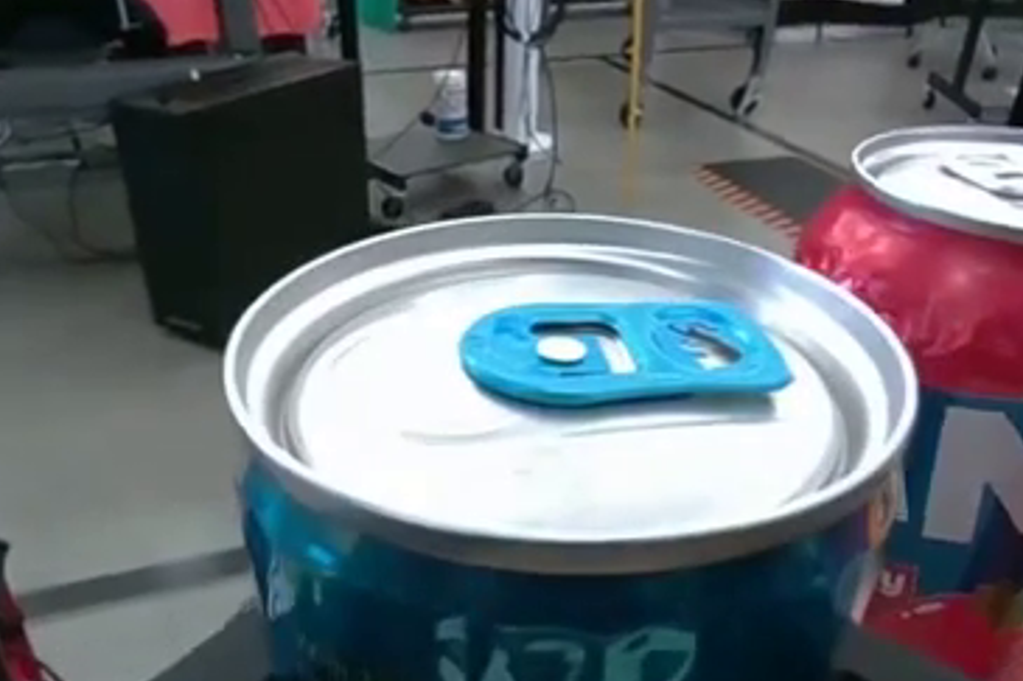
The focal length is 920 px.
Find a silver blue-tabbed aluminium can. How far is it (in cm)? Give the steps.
Pixel: (573, 407)
Edge pixels: (262, 601), (861, 601)
Size in the image = 861 - 262 = 599 px
Physical size ≈ 4.7 cm
Distance = focal length × physical size / size in the image = 920 × 4.7 / 599 = 7.2 cm
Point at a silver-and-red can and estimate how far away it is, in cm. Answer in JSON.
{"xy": [1021, 239], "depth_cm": 12.5}
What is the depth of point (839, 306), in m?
0.079
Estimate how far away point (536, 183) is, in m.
3.070
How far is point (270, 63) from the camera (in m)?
2.242
